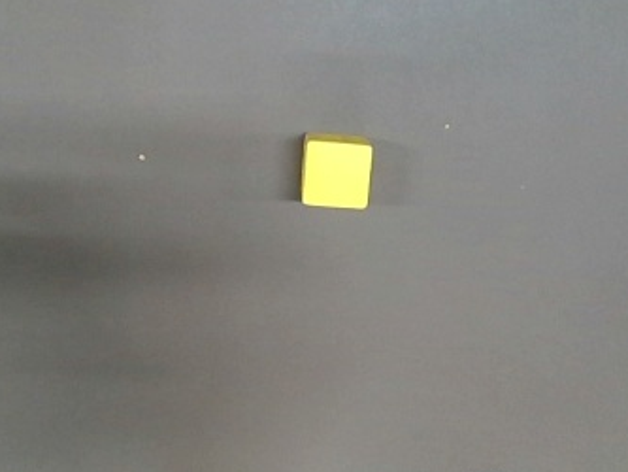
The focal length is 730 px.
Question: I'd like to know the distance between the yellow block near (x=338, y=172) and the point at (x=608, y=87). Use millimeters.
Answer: 231 millimeters

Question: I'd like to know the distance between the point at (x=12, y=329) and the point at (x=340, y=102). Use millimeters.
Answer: 341 millimeters

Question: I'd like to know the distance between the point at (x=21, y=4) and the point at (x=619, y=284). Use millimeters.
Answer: 540 millimeters

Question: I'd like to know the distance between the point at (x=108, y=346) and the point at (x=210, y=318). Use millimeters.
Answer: 93 millimeters

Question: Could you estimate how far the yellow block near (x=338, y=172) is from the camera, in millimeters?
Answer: 551 millimeters

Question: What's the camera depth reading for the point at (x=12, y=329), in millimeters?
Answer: 625 millimeters

